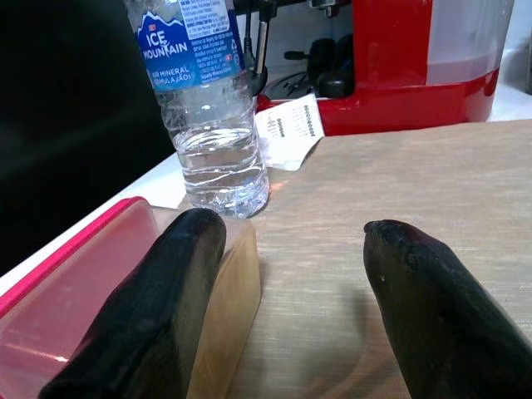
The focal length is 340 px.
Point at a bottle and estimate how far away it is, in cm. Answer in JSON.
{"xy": [187, 37], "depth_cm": 18.4}
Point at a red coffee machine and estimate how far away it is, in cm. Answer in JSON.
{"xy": [424, 71], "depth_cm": 31.1}
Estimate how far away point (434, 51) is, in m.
0.30
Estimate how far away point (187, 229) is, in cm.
8.2
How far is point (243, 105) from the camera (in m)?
0.22
